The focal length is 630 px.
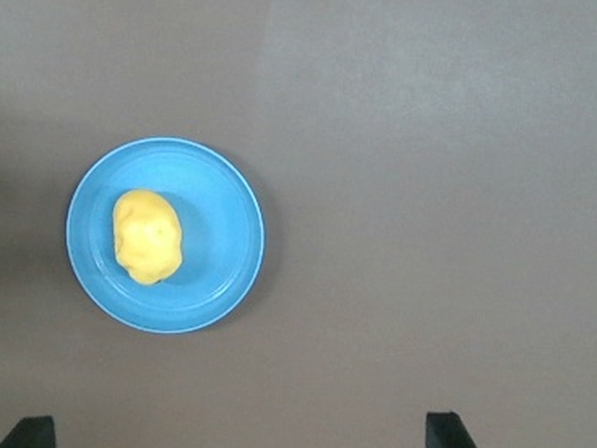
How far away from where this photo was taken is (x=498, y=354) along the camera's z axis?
65.7 centimetres

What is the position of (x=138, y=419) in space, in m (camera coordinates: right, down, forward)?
(-0.170, 0.208, 0.672)

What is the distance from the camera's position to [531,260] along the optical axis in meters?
0.641

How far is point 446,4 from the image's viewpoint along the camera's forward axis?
600mm

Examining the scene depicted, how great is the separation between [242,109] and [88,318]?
27.1 centimetres

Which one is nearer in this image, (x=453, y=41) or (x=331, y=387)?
(x=453, y=41)

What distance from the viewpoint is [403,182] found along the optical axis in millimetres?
629

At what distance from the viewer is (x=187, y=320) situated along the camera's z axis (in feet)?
2.089

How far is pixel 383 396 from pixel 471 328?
11.5 cm

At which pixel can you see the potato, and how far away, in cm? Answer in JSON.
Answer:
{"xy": [146, 234], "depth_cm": 58.5}

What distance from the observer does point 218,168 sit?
0.617 m

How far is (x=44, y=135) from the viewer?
2.048 ft

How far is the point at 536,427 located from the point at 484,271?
0.178 metres

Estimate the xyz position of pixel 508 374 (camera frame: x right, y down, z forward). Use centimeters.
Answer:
(21.7, 15.5, 66.1)

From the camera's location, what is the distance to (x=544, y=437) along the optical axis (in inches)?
26.44

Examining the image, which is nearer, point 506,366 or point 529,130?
point 529,130

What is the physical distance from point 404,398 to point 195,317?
0.767 feet
